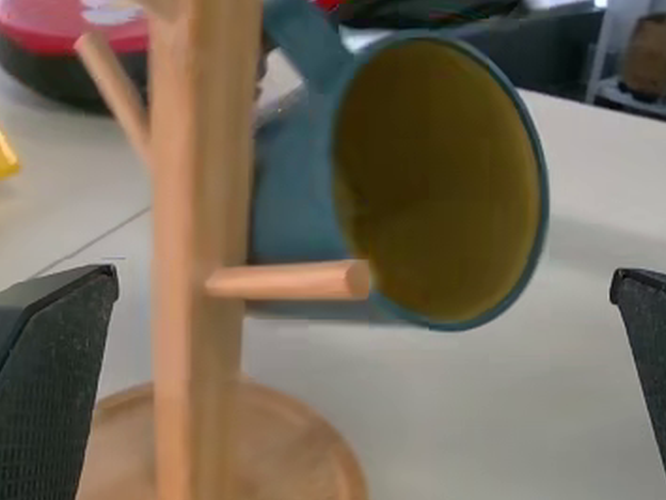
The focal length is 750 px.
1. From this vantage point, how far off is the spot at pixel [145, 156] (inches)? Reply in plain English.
From the viewpoint of this photo, the spot at pixel [145, 156] is 7.7 in away.
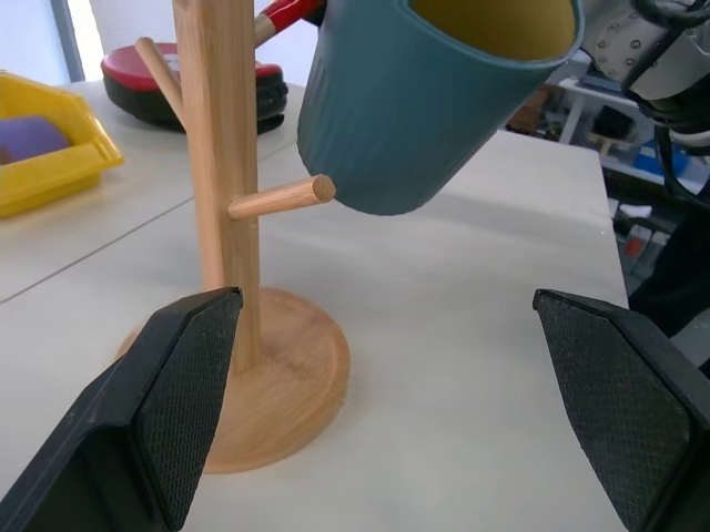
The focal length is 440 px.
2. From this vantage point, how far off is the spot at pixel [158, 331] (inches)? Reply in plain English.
From the viewpoint of this photo, the spot at pixel [158, 331] is 2.9 in away.
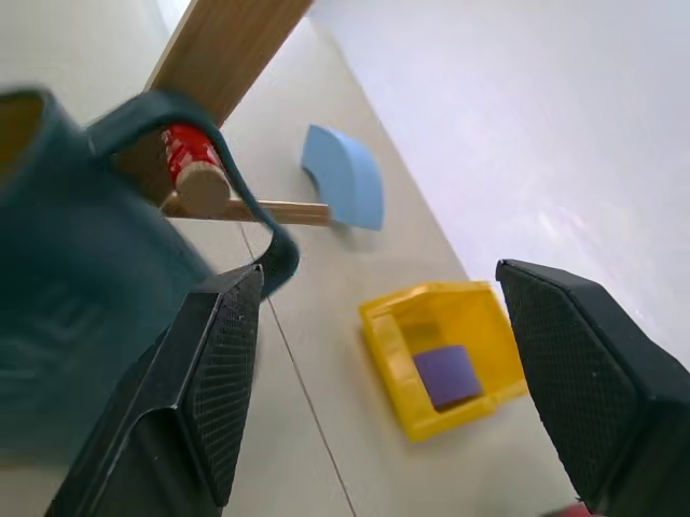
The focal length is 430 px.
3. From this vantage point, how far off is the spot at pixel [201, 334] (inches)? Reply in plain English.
From the viewpoint of this photo, the spot at pixel [201, 334] is 2.6 in away.
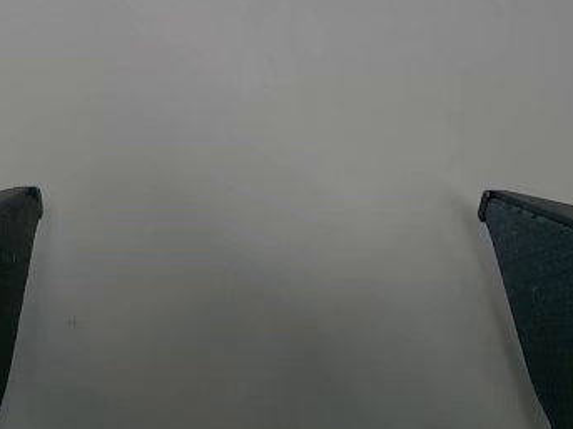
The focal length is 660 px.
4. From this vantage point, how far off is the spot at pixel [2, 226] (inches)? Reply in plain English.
From the viewpoint of this photo, the spot at pixel [2, 226] is 3.2 in away.
